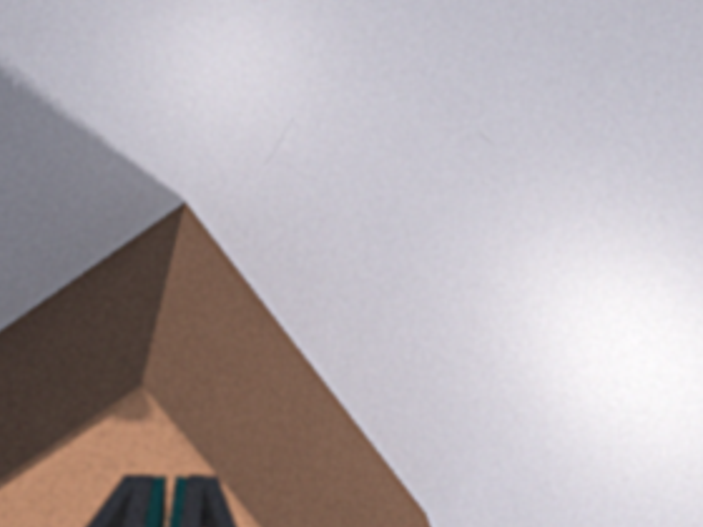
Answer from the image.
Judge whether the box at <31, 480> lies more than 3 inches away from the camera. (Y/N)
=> Y
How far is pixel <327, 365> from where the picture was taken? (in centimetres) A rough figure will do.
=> The camera is 21 centimetres from pixel <327, 365>.
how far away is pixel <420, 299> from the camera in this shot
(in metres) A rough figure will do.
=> The camera is 0.21 metres from pixel <420, 299>.
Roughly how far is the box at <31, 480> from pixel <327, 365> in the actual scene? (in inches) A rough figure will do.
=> Looks like 4 inches.
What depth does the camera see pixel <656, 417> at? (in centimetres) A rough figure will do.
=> Roughly 23 centimetres.
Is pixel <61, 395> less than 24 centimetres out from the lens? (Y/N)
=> Y
